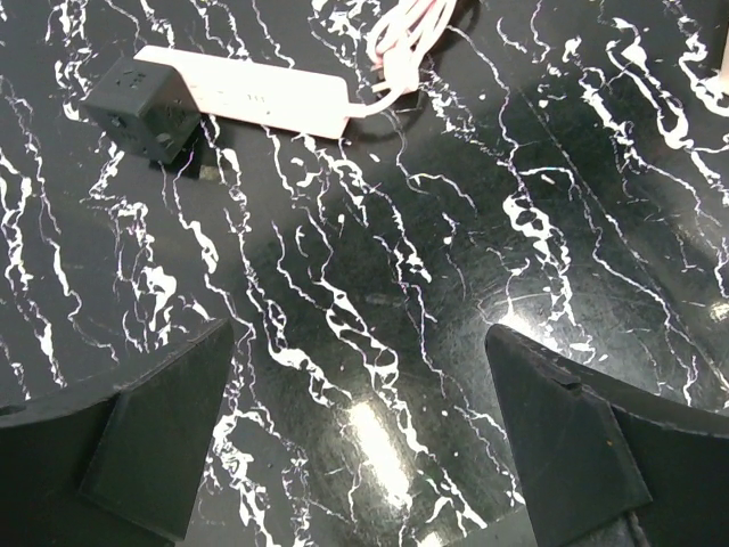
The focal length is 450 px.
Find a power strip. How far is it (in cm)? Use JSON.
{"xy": [300, 101], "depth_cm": 36.1}
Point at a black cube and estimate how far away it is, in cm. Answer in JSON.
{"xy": [140, 103], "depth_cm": 35.1}
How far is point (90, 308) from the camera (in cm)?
40.7
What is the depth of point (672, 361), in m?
0.309
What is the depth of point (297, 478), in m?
0.345
